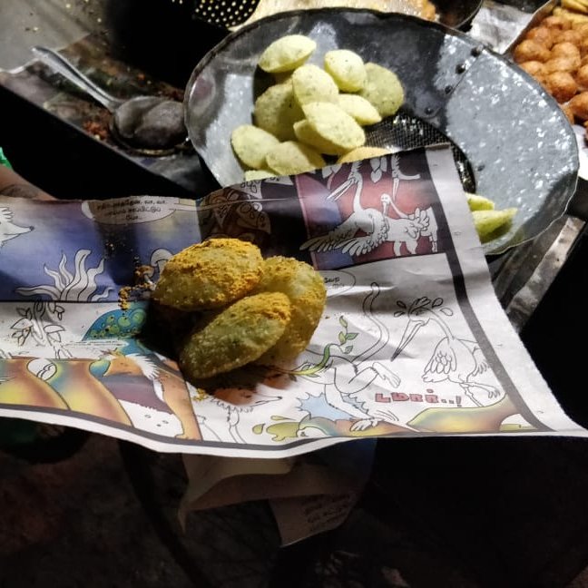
How long is the fried snack piece at pixel x=236, y=336 in actual size? [centimetres]

around 7.8cm

Along whichever side is longest, how long is the black frying pan at pixel x=435, y=104? [centimetres]

around 32.9cm

What is the true length of the orange fried snack at pixel x=210, y=275, not its size in pixels? [centimetres]

around 7.3cm

How far should the jaws open to grab the orange fried snack at pixel x=210, y=275? [centimetres]

around 4.2cm

What's the depth to the black frying pan at pixel x=435, y=104? [centimetres]

around 81.8cm

how far away is the metal ladle from the camera in this shot
[centimetres]

around 82.8cm

